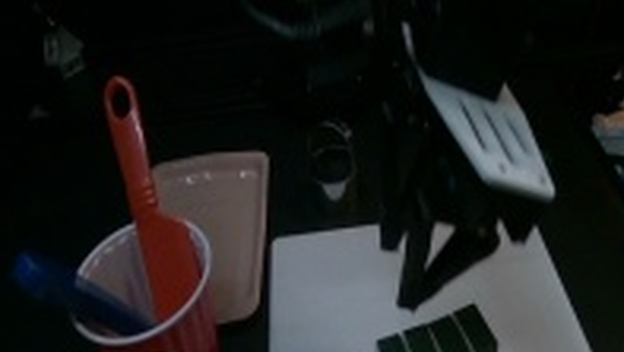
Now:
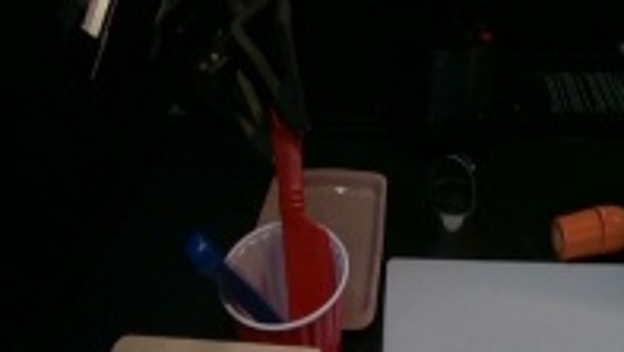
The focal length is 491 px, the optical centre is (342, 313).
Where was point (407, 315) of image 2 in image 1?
[292, 295]
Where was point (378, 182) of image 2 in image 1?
[260, 160]
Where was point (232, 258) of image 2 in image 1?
[84, 272]
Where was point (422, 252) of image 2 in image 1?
[307, 227]
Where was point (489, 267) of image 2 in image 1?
[373, 232]
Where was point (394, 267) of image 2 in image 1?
[279, 248]
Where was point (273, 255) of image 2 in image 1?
[136, 258]
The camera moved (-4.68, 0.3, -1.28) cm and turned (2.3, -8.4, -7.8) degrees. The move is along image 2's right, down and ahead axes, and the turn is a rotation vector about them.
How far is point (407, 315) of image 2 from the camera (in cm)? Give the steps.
In image 1: (292, 295)
Lens distortion: small
With the camera's turn undone = (292, 295) rotated by (-2.3, 8.4, 7.8) degrees = (366, 313)
Disparity in x = 366 - 407 = -41 px
Pixels from centre = 366 - 342 = 24 px
Depth = (focal length * move right - pixels from centre * move ahead) / disparity = (491 * (-4.68) - 24 * (-1.28)) / (-41) = (-2297.88 - (-30.72)) / (-41) = -2267.16 / (-41) = 55.3 cm
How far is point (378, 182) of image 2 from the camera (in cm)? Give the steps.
In image 1: (260, 160)
Lens distortion: small, but non-square pixels can throw off triangulation
Depth: about 71.7 cm
